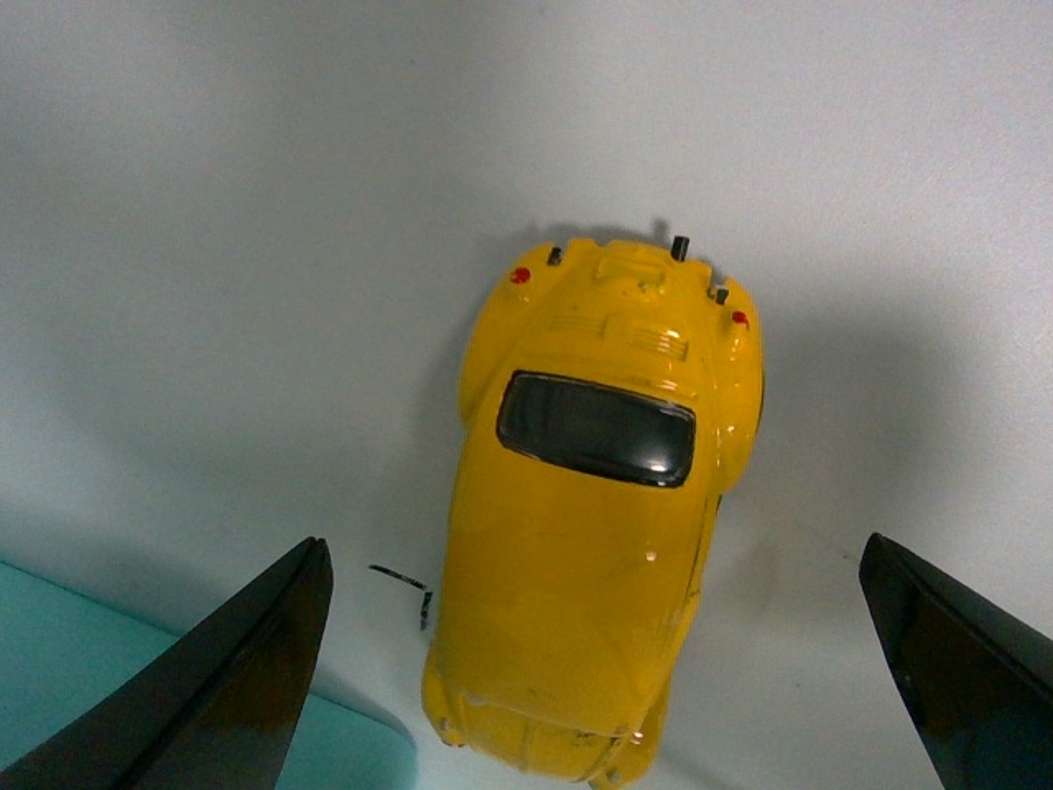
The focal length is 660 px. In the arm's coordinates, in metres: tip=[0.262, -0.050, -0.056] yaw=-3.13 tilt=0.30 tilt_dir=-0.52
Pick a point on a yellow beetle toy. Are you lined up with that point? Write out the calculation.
Yellow beetle toy: at (594, 527)
Where the gripper would land: (583, 542)
Gap right in the image ≈ 0.003 m
Gap up in the image ≈ 0.012 m
Image right, in the arm's axes = (cos(yaw), sin(yaw)) = (cos(-3.13), sin(-3.13)) = (-1.000, -0.012)
Image up, in the arm's axes = (-sin(yaw), cos(yaw)) = (0.012, -1.000)
Move = gap right × image right + gap up × image up = 0.003 × (-1.000, -0.012) + 0.012 × (0.012, -1.000) = (-0.003, -0.012) m
Target = tip + move = (0.262, -0.050) + (-0.003, -0.012) = (0.259, -0.062) m
Distance to move = √((-0.003)² + (-0.012)²) = 0.012 m
Lined up (within 0.02 m)? 0.012 < 0.02, so yes
